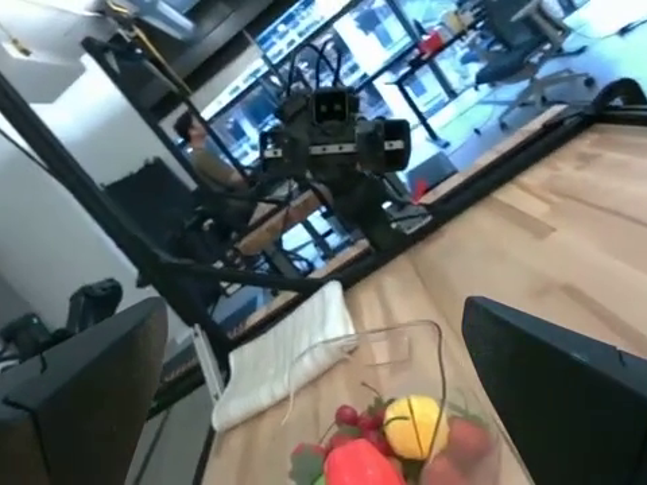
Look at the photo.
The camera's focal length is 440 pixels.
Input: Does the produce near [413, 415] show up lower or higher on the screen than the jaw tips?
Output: Lower
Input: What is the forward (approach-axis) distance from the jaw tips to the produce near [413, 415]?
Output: 169 millimetres
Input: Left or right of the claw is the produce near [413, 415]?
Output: Right
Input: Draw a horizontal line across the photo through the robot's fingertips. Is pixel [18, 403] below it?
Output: Yes
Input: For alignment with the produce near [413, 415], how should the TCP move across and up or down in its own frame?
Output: 85 millimetres to the right; 186 millimetres down
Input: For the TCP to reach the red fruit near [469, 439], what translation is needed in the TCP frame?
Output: 130 millimetres to the right; 206 millimetres down; 164 millimetres forward
